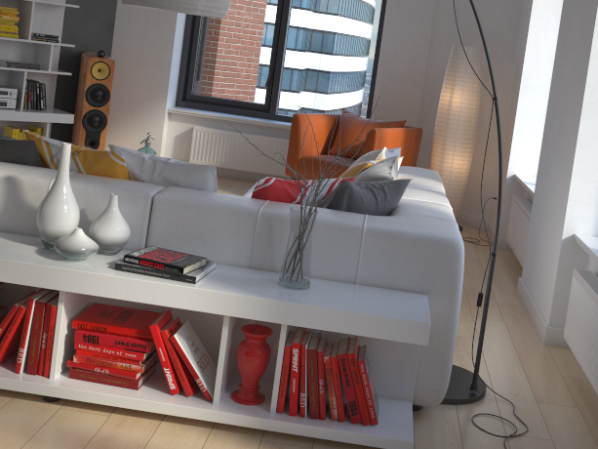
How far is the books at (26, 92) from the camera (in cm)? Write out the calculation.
Edge pixels: (27, 78), (26, 110)
Actual span: about 28.3 cm
Span in pixels = sqrt((27 - 26)^2 + (110 - 78)^2) = 32 px
Focal length: about 870 px
Distance from the camera = focal length * actual span / span in pixels = 870 * 28.3 / 32 = 769.4 cm
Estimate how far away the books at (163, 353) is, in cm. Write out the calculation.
Edge pixels: (163, 312), (171, 395)
Actual span: about 30.5 cm
Span in pixels = sqrt((171 - 163)^2 + (395 - 312)^2) = 83 px
Distance from the camera = focal length * actual span / span in pixels = 870 * 30.5 / 83 = 319.7 cm
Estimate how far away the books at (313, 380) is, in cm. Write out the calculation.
Edge pixels: (313, 331), (312, 419)
Actual span: about 31.7 cm
Span in pixels = sqrt((313 - 312)^2 + (419 - 331)^2) = 88 px
Distance from the camera = focal length * actual span / span in pixels = 870 * 31.7 / 88 = 313.4 cm
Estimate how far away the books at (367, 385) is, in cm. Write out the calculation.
Edge pixels: (360, 345), (376, 424)
Actual span: about 29.5 cm
Span in pixels = sqrt((376 - 360)^2 + (424 - 345)^2) = 81 px
Distance from the camera = focal length * actual span / span in pixels = 870 * 29.5 / 81 = 316.9 cm
